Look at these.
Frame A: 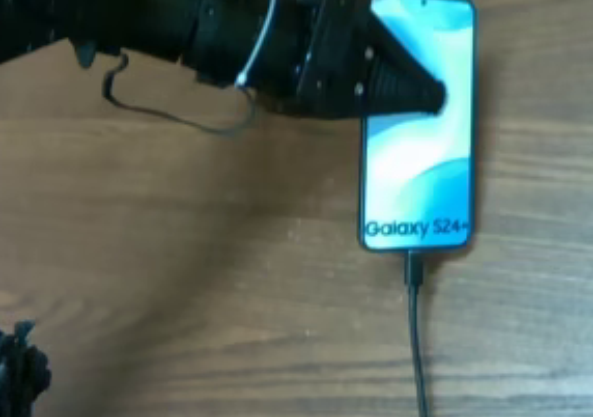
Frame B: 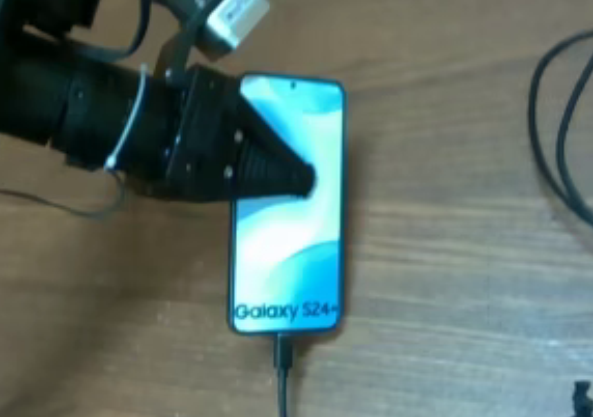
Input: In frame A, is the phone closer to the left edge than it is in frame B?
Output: no
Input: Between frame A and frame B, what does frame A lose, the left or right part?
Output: right
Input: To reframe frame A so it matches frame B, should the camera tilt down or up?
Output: up
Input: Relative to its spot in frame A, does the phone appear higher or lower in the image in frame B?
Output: lower
